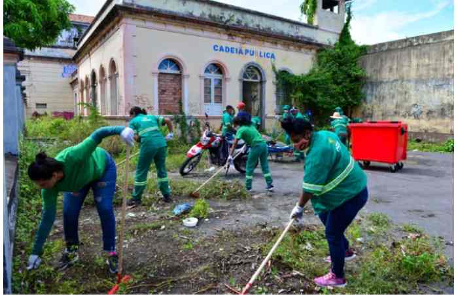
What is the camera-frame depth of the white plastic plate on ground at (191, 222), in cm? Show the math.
Edges: (182, 221), (198, 221)
True size across the view: about 20.6 cm
Size in pixels = 198 - 182 = 16 px
Focal length: about 340 px
Distance from the camera = focal length * true size / size in pixels = 340 * 20.6 / 16 = 437.8 cm
